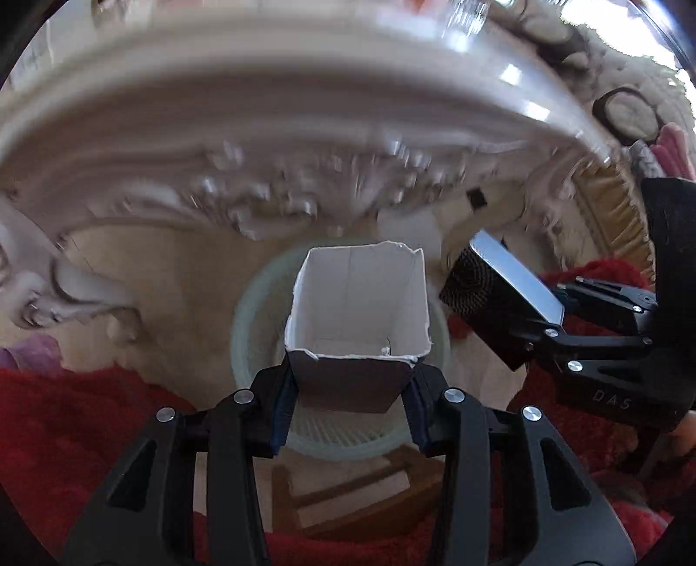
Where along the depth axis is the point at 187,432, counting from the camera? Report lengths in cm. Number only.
5.8

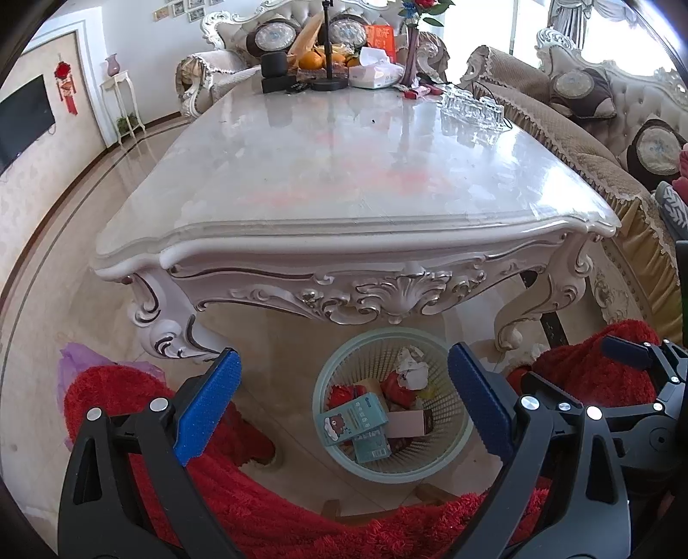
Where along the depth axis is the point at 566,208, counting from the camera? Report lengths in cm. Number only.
24.0

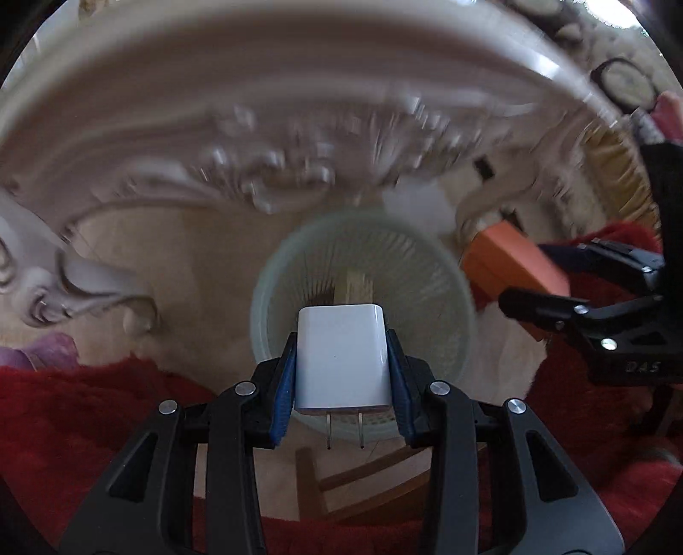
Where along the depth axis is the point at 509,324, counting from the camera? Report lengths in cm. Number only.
54.8

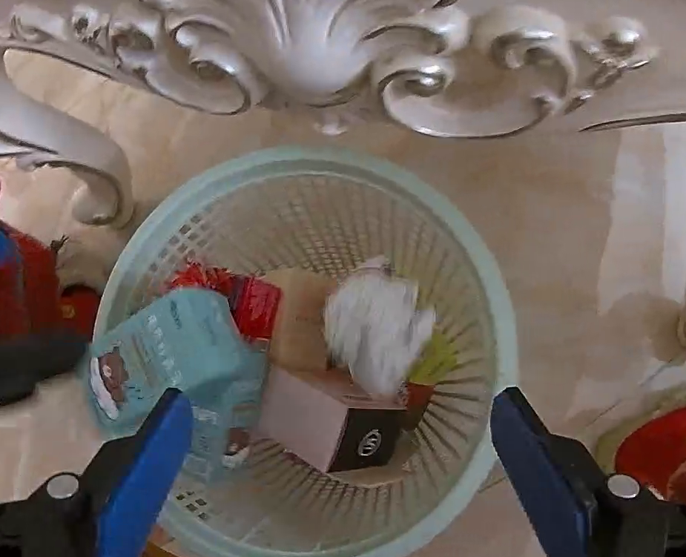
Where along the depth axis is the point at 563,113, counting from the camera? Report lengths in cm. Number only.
16.2

